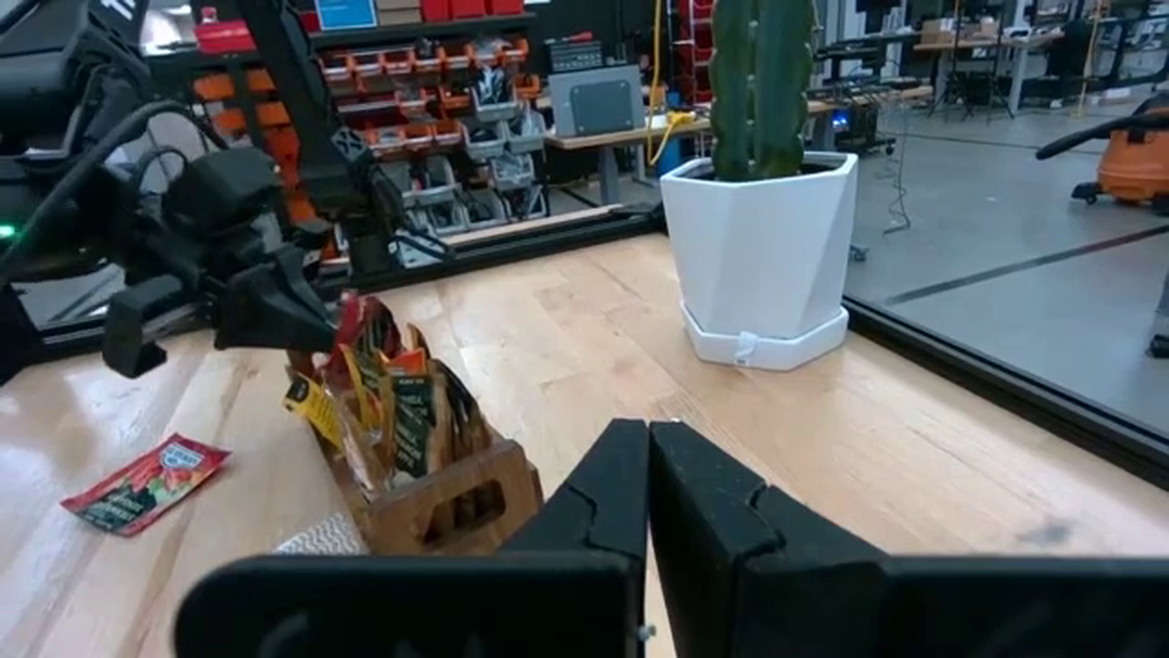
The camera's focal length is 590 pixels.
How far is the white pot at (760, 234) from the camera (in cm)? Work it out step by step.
Physical size ≈ 12.3 cm
Edge pixels: (676, 260), (846, 260)
Apparent size = 846 − 676 = 170 px
Depth = focal length × physical size ÷ apparent size = 590 × 12.3 ÷ 170 = 42.7 cm
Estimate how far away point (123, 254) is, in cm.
37.0
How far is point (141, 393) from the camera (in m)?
0.515
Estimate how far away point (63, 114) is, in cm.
34.6
